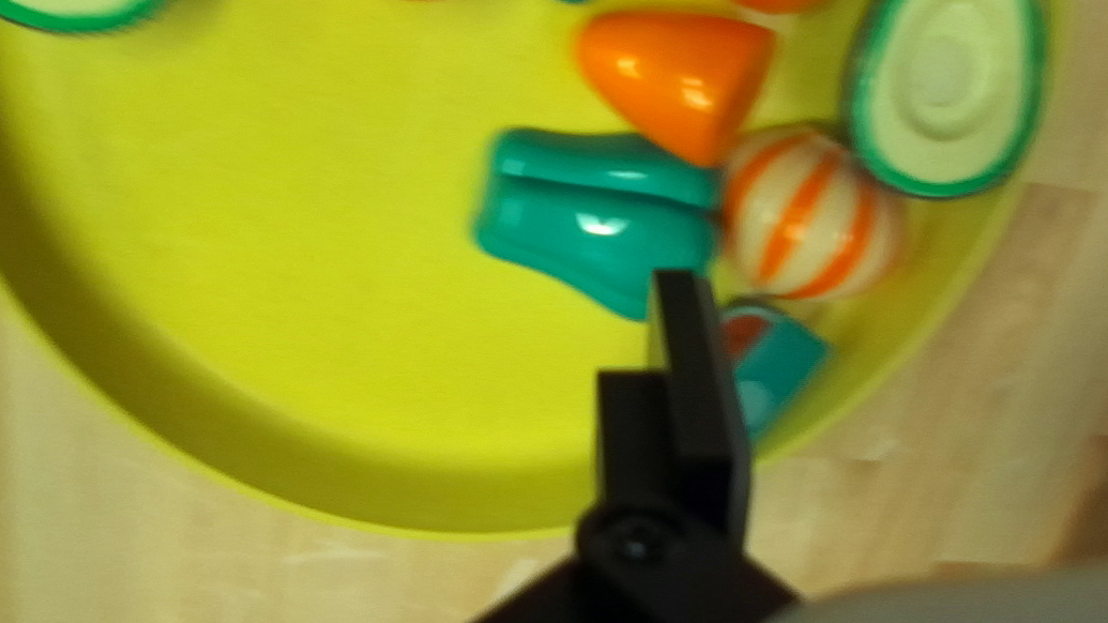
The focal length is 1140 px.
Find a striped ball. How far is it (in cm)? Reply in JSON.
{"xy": [813, 211], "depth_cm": 26.9}
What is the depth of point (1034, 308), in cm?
33.5
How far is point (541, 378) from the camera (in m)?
0.308
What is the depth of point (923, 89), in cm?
26.3
